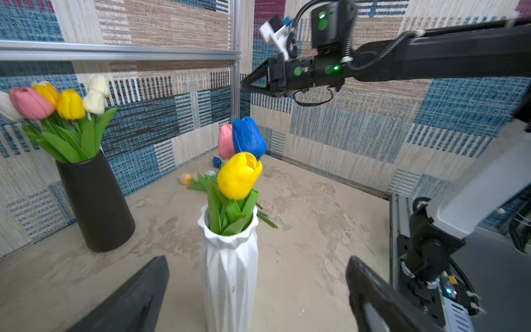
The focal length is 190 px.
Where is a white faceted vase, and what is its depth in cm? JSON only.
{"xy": [229, 254], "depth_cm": 21.2}
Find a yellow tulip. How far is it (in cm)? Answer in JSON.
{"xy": [240, 172], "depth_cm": 16.6}
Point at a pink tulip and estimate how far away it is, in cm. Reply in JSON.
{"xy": [36, 106], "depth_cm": 27.4}
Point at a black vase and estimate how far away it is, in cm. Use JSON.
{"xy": [106, 222], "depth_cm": 39.9}
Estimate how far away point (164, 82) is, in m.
0.623
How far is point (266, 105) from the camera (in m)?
0.849
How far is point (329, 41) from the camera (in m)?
0.338
